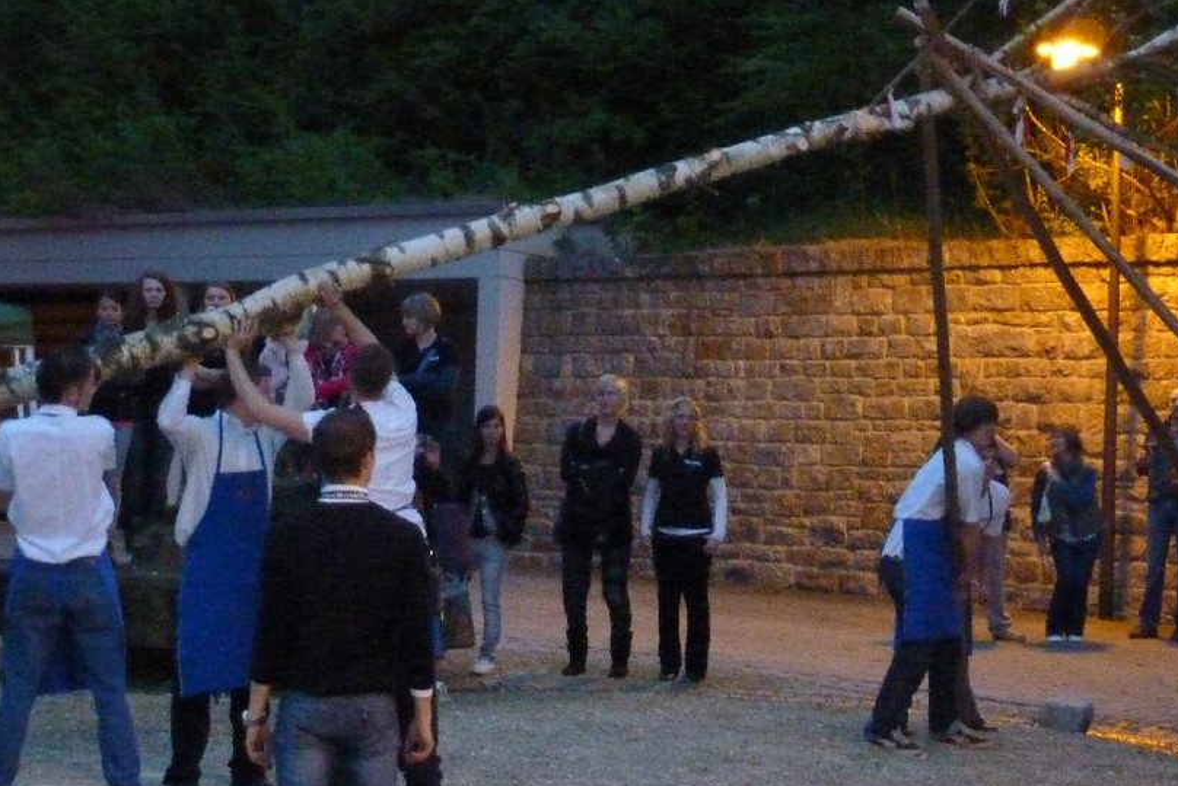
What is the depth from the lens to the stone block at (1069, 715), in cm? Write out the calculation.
Edges: (1038, 712), (1094, 719)
Actual size across the line of sight ≈ 30.8 cm
Size in the image = √((1094 - 1038)² + (719 - 712)²) = 56 px
Focal length ≈ 2040 px
Depth = focal length × actual size / size in the image = 2040 × 30.8 / 56 = 1122.0 cm
